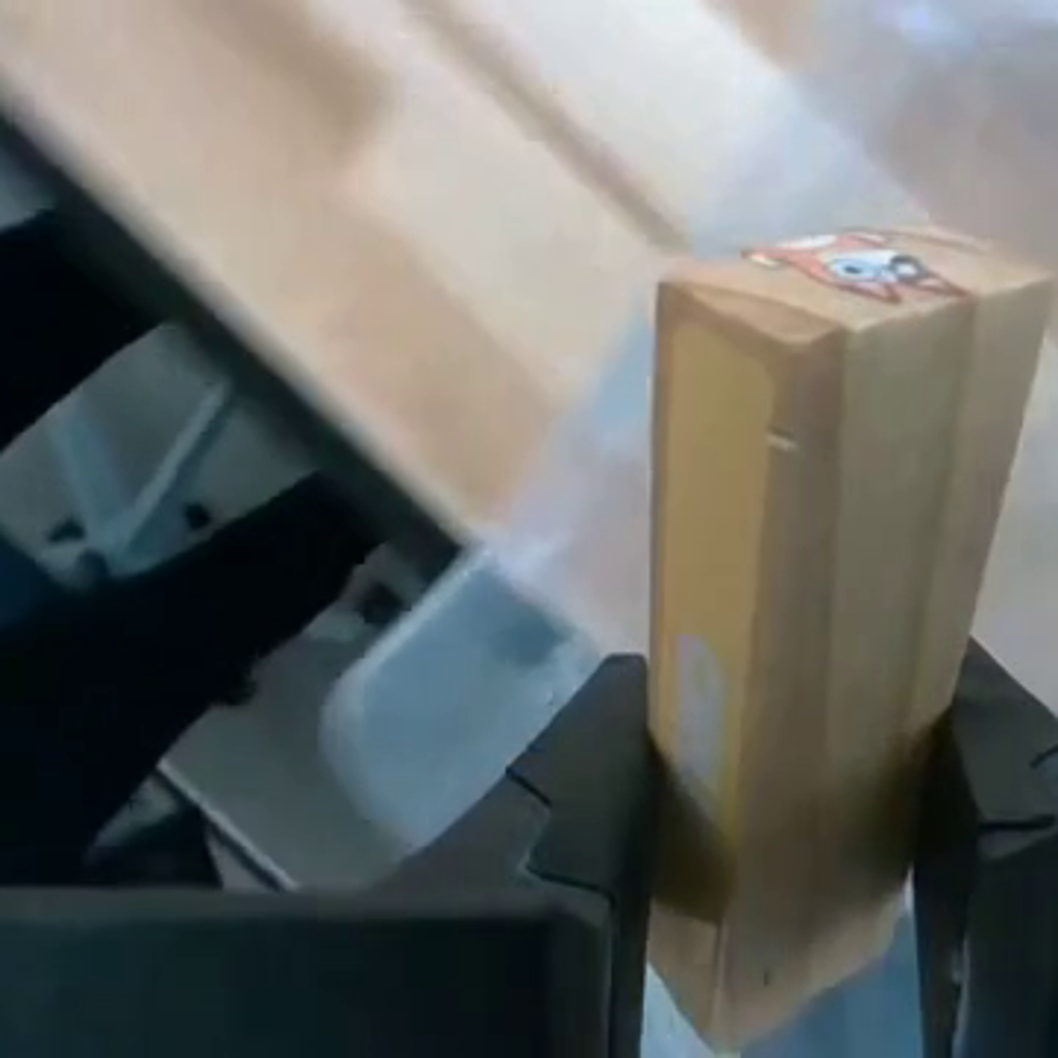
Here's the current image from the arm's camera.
What's the overall length of the wooden block located at (x=850, y=342)? (Unit: centimeters) Round it.
=> 7 centimetres
For this image, determine the depth of the wooden block located at (x=850, y=342). (Unit: centimeters) Round it.
=> 6 centimetres
Would the wooden block located at (x=850, y=342) go between two walls 1 centimetre apart?
=> No
